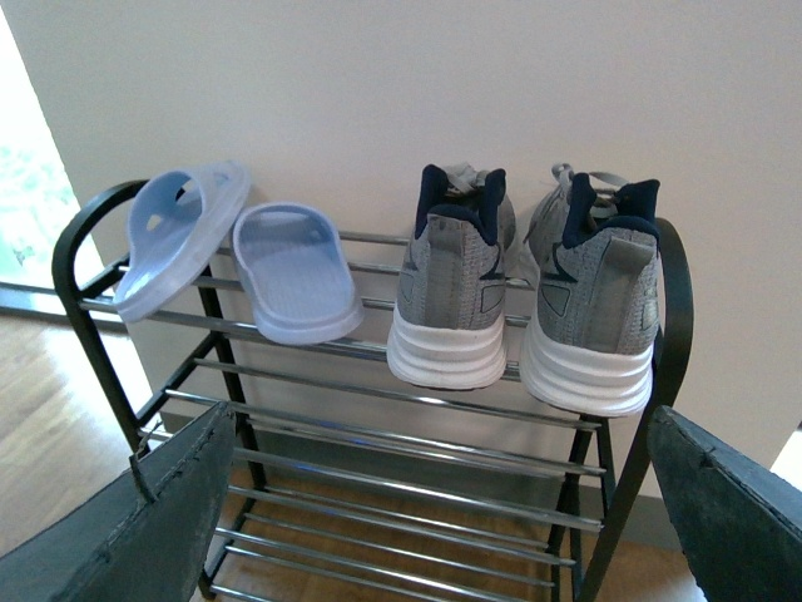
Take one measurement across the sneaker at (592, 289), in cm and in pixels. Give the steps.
Actual size ≈ 7.1 cm
Endpoints: (535, 289), (655, 291)
Size in the image = √((655 - 535)² + (291 - 289)²) = 120 px
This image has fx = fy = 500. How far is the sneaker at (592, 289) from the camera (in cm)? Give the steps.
Distance = focal length · actual size / size in the image = 500 · 7.1 / 120 = 29.6 cm
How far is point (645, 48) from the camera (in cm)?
42.4
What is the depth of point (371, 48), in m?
0.472
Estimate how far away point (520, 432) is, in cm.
68.2
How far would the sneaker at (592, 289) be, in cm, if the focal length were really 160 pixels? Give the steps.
Distance = focal length · actual size / size in the image = 160 · 7.1 / 120 = 9.5 cm
